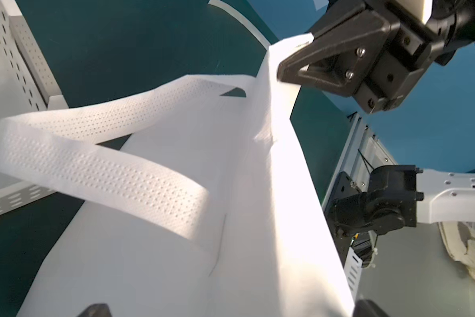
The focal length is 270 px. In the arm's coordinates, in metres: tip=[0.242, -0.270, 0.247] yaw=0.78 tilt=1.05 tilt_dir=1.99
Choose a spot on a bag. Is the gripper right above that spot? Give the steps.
Bag: pixel (194, 242)
Spot straight below the gripper: (113, 299)
Gap right in the picture ≈ -0.004 m
Gap up in the picture ≈ 0.023 m
Picture right, in the arm's axes = (cos(yaw), sin(yaw)) = (cos(0.78), sin(0.78)) = (0.711, 0.703)
Picture up, in the arm's axes = (-sin(yaw), cos(yaw)) = (-0.703, 0.711)
Move = gap right · picture right + gap up · picture up = -0.004 · (0.711, 0.703) + 0.023 · (-0.703, 0.711) = (-0.019, 0.014) m
Target = tip + move = (0.242, -0.270) + (-0.019, 0.014) = (0.223, -0.256) m
Distance to move = √((-0.019)² + 0.014²) = 0.024 m
Lined up (within 0.02 m)? 0.024 ≥ 0.02, so no
